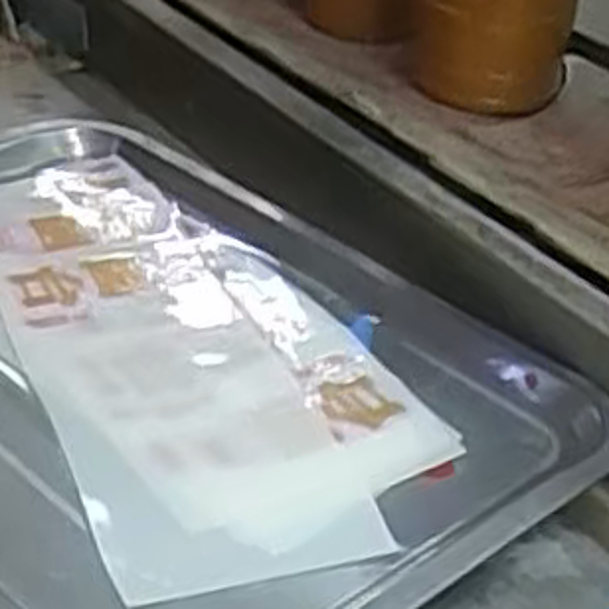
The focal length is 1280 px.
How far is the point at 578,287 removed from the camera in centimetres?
54.3

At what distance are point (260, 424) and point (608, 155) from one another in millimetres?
302

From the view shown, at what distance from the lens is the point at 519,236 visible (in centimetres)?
57.9

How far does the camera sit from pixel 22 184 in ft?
2.11

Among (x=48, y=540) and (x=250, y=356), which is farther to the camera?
(x=250, y=356)

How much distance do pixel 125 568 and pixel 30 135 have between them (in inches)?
12.37

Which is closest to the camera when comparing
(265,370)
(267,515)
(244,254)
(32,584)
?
(32,584)

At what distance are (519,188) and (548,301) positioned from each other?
120 mm

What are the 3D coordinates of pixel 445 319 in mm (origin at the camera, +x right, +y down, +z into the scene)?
(61, 6, 560)

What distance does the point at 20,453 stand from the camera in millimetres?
464

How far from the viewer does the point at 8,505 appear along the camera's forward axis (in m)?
0.44

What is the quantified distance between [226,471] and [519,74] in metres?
0.35

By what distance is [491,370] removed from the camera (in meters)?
0.54

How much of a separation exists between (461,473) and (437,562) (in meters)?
0.07

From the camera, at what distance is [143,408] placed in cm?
49.7

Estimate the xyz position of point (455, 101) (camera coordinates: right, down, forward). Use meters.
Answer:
(0.085, -0.115, 0.732)

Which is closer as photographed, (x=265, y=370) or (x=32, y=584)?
(x=32, y=584)

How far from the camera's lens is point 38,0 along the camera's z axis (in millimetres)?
908

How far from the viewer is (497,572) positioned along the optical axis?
1.467 ft

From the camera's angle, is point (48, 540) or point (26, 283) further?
point (26, 283)

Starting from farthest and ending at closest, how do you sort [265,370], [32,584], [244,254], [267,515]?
[244,254]
[265,370]
[267,515]
[32,584]

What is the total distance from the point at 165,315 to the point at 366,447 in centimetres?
11.7

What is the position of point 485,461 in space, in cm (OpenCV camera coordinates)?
(6.9, 6.0, 49.8)
